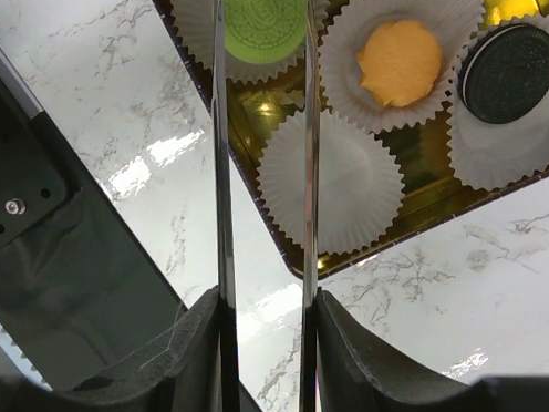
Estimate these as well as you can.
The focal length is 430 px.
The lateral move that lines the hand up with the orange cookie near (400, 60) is 2.6 inches to the right.
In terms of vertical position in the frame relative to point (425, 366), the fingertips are further up.
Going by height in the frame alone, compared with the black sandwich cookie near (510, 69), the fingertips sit lower.
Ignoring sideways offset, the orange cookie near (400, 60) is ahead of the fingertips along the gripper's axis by 5.0 inches.
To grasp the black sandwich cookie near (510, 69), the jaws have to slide right.
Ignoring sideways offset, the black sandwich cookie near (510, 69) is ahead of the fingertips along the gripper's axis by 4.4 inches.
